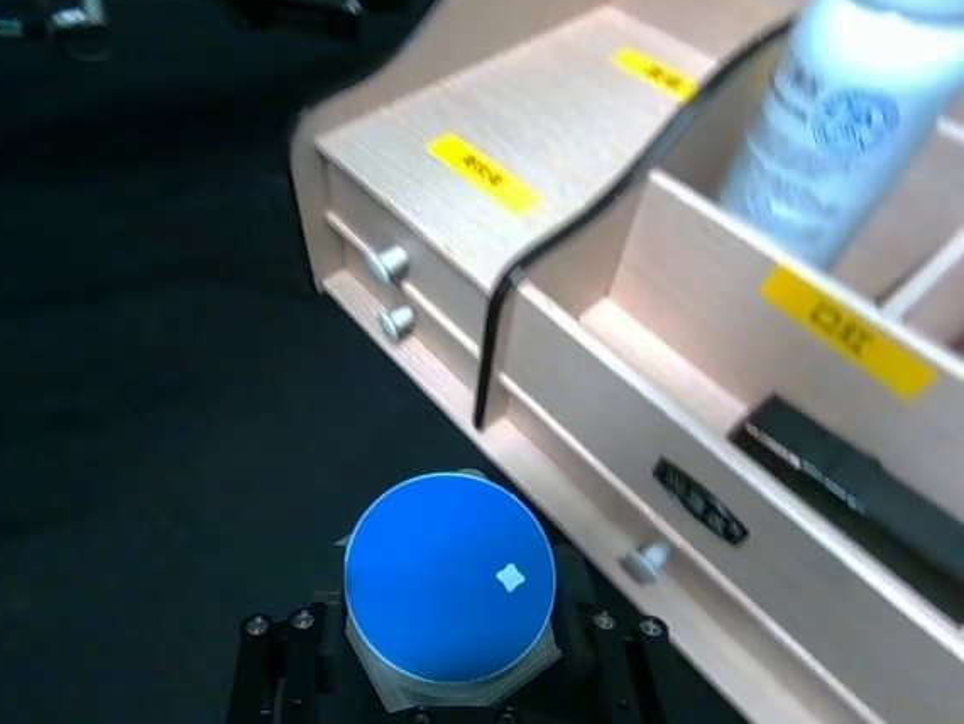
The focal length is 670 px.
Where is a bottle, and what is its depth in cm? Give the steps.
Pixel: (868, 75)
Endpoints: (786, 43), (928, 136)
Span in pixels = sqrt((928 - 786)^2 + (136 - 43)^2) = 170 px
Physical span: about 4.3 cm
Distance = focal length * physical span / span in pixels = 670 * 4.3 / 170 = 16.9 cm
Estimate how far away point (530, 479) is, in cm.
26.0
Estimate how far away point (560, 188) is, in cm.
24.3
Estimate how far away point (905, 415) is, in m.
0.184
